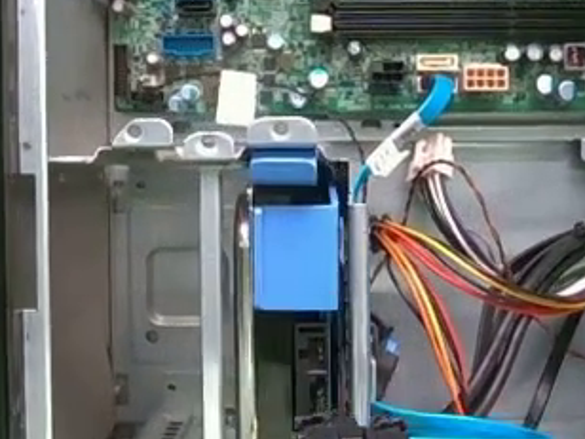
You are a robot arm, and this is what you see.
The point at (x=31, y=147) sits 17.6 cm from the camera.
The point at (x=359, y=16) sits 31.5 cm from the camera.
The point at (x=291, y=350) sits 19.3 cm from the camera.
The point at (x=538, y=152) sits 33.4 cm from the camera.
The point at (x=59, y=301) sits 26.5 cm from the camera.
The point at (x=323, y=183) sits 18.9 cm from the camera.
